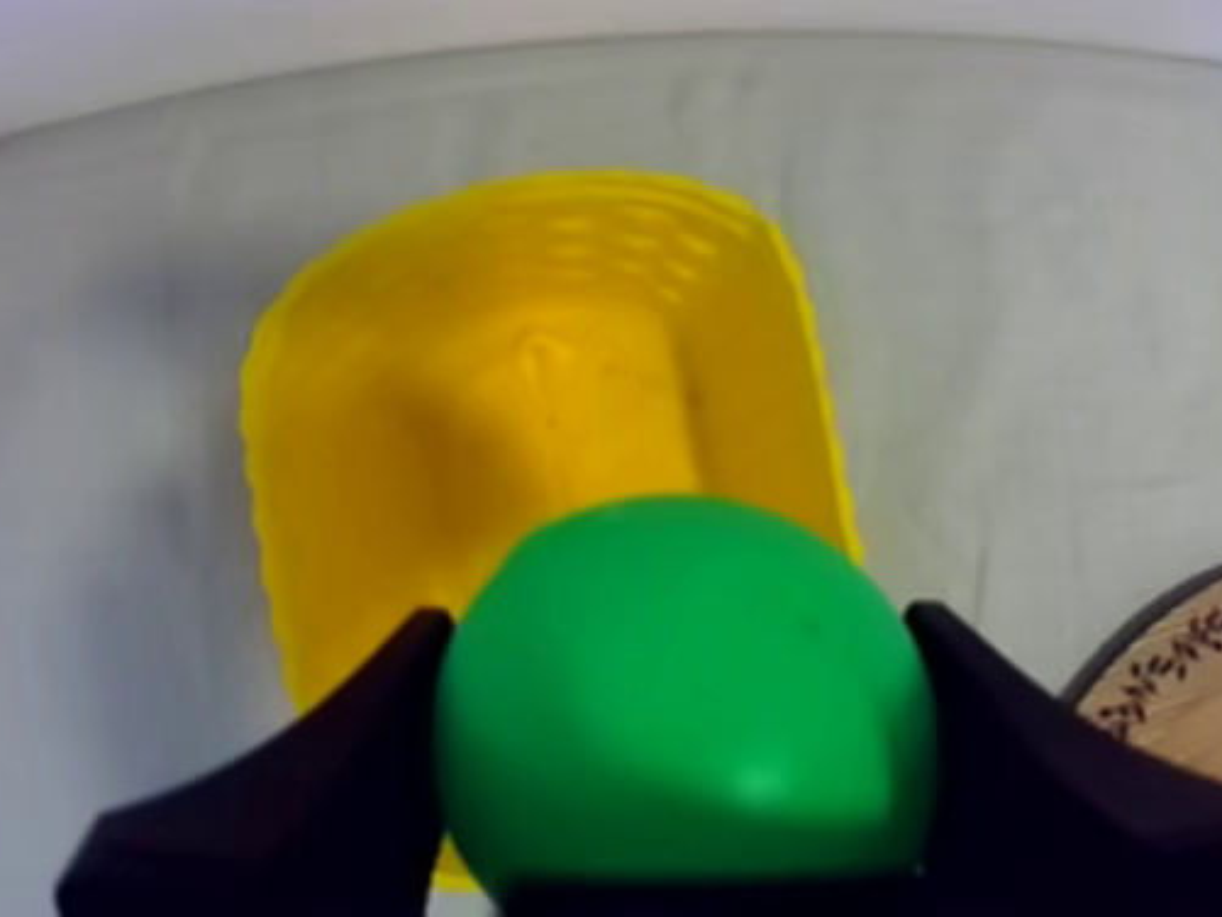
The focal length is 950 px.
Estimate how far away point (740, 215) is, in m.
0.302
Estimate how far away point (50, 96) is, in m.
0.396
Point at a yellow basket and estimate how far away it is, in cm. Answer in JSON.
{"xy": [535, 357], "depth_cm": 39.5}
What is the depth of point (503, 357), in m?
0.393
